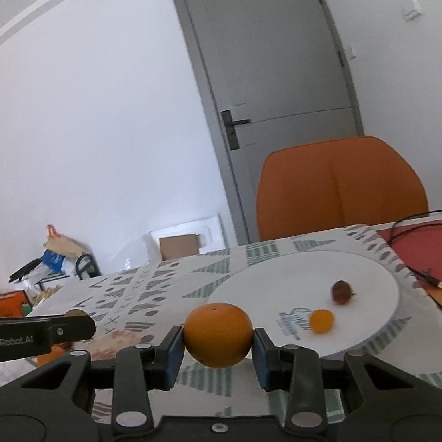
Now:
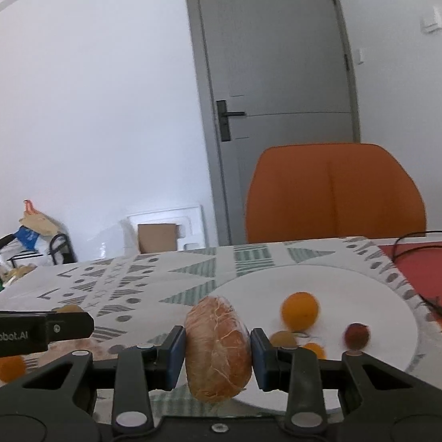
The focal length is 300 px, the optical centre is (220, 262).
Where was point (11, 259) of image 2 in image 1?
[39, 282]
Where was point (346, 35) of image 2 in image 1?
[336, 31]
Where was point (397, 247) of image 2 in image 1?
[395, 230]
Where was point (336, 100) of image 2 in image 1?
[335, 97]
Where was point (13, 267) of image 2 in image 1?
[41, 290]
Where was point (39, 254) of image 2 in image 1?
[66, 275]
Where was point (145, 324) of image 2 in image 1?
[170, 316]
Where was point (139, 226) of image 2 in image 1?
[161, 239]
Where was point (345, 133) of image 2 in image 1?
[348, 127]
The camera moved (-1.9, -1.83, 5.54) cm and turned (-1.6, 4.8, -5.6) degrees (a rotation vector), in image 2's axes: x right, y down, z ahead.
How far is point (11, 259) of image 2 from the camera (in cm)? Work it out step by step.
Match in image 1: (39, 282)
Lens distortion: too large to triangulate
Depth ≈ 177.1 cm
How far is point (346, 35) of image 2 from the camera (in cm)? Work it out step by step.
Match in image 1: (336, 31)
Lens distortion: too large to triangulate
Depth ≈ 122.3 cm
